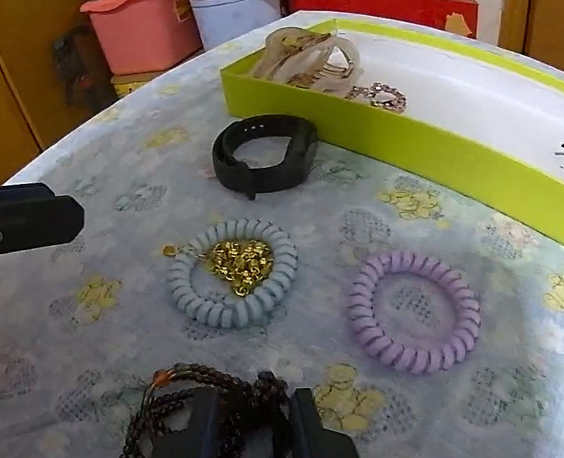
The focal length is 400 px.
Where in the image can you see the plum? not in this picture
Point to the lime-green tray. (461, 153)
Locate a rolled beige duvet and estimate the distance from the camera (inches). no rolled beige duvet in view
Is a black wristband visible? (yes/no) yes
Can you tell how far the surface at (258, 407) is from the camera (inches)? Leave out the unit. 4.6
